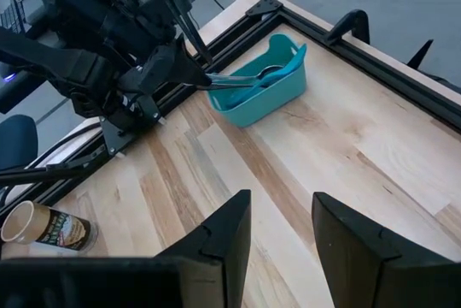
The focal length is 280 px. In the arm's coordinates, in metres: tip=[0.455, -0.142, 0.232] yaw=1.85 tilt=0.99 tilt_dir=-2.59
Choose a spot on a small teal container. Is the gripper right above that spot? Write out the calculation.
Small teal container: at (272, 97)
Going straight down, the gripper lands at: (351, 285)
Offset right in the image ≈ -0.065 m
Offset up in the image ≈ 0.260 m
Image right, in the arm's axes = (cos(yaw), sin(yaw)) = (cos(1.85), sin(1.85)) = (-0.276, 0.961)
Image up, in the arm's axes = (-sin(yaw), cos(yaw)) = (-0.961, -0.276)
Move = offset right * image right + offset up * image up = -0.065 * (-0.276, 0.961) + 0.260 * (-0.961, -0.276) = (-0.232, -0.134) m
Target = tip + move = (0.455, -0.142) + (-0.232, -0.134) = (0.223, -0.276) m
Length of the move = sqrt((-0.232)^2 + (-0.134)^2) = 0.268 m
Lined up (within 0.02 m)? 0.268 >= 0.02, so no
